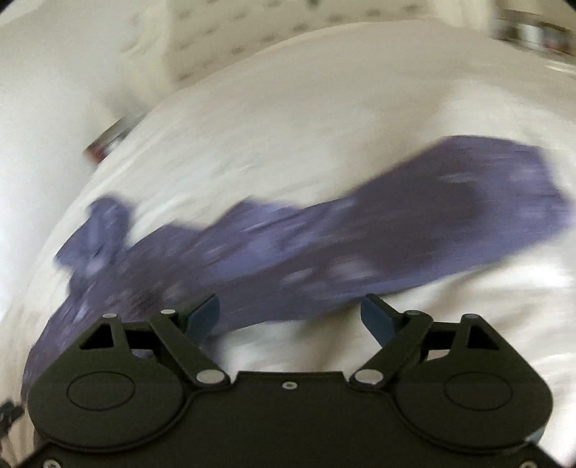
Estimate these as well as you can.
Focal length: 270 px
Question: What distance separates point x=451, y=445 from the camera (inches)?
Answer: 1.3

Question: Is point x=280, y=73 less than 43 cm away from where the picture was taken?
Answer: no

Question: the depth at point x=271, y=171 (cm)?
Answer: 40.1

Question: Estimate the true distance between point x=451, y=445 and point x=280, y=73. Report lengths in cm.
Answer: 84.8

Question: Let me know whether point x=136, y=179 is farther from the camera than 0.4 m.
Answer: yes

